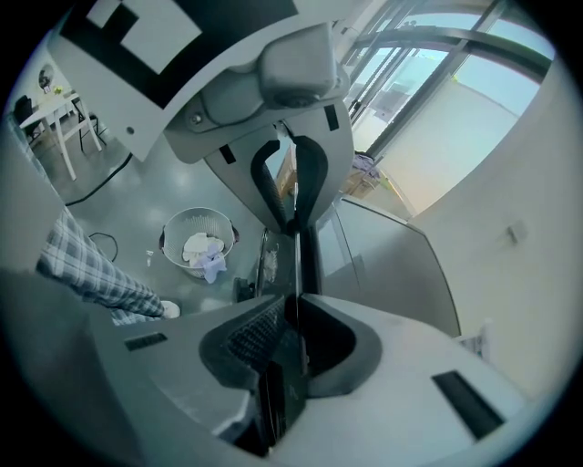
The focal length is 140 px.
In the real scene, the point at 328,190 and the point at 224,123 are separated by 8.9 centimetres, point to point.
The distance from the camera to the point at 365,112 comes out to 144.1 centimetres.
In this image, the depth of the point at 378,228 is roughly 20.3 centimetres.
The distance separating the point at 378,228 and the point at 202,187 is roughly 136.5 centimetres.
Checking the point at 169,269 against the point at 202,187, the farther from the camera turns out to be the point at 202,187.
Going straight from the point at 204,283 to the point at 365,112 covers 260.7 centimetres.
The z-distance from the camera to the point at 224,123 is 6.1 centimetres.
